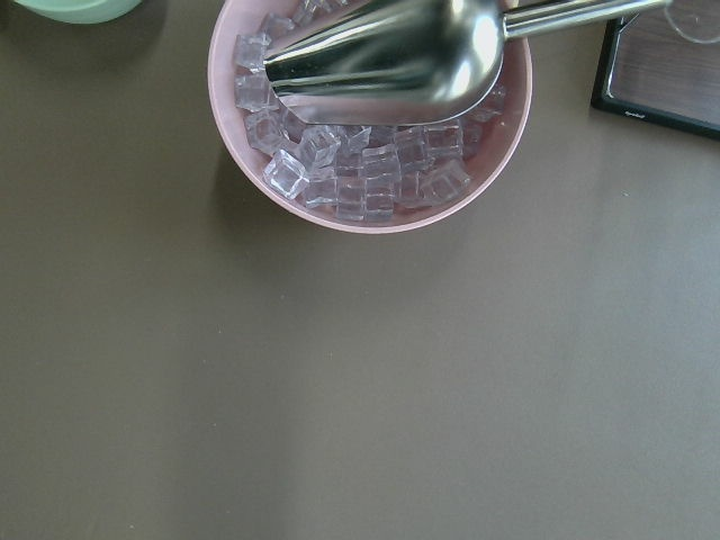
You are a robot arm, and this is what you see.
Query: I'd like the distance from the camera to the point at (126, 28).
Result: 40.9 cm.
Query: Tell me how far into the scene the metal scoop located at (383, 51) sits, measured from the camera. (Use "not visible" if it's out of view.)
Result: 30.8 cm.
